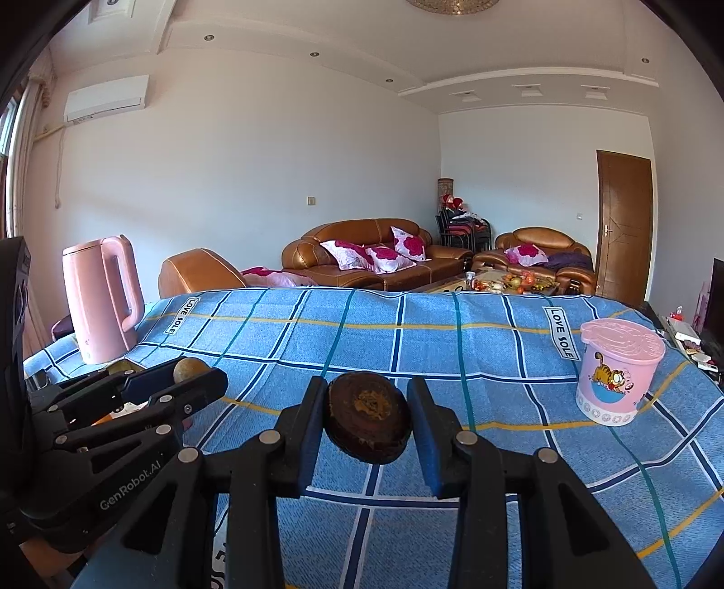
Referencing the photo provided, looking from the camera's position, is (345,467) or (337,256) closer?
(345,467)

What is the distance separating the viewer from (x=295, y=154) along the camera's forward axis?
2.415 metres

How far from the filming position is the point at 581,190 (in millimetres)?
2641

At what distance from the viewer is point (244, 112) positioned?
1.921 meters

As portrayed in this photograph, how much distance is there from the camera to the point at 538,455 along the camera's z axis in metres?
0.063

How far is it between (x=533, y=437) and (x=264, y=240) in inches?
103.27

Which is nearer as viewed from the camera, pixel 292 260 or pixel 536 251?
pixel 292 260

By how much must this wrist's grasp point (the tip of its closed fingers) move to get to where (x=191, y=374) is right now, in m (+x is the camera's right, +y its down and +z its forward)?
(-0.105, 0.001, 0.011)

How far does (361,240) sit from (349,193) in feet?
2.124

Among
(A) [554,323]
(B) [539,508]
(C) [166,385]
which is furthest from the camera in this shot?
(A) [554,323]

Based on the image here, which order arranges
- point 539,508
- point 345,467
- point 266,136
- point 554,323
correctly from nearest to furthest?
point 539,508 < point 345,467 < point 554,323 < point 266,136

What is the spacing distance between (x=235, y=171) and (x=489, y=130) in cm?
362.2

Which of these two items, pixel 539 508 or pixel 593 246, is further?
pixel 593 246

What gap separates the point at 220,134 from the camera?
6.063 ft

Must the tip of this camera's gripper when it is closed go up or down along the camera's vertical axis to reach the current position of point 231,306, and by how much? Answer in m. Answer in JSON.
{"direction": "up", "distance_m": 0.045}

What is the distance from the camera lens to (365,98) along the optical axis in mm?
2773

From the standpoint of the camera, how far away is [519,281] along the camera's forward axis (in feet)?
5.454

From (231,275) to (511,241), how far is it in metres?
3.356

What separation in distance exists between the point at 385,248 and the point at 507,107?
3.148 metres

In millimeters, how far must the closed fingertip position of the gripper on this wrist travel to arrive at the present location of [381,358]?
199

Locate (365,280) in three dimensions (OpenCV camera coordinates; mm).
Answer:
(1, -244, 2150)

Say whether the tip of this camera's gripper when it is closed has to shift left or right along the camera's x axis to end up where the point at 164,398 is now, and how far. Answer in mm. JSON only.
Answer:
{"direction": "left", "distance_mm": 96}

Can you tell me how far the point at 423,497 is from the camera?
0.157m

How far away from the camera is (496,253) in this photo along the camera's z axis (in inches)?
120.09

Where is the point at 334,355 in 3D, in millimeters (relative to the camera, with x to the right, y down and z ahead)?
(-37, 52, 331)

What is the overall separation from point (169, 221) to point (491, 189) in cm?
407.6

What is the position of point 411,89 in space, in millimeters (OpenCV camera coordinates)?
(653, -3132, 2957)
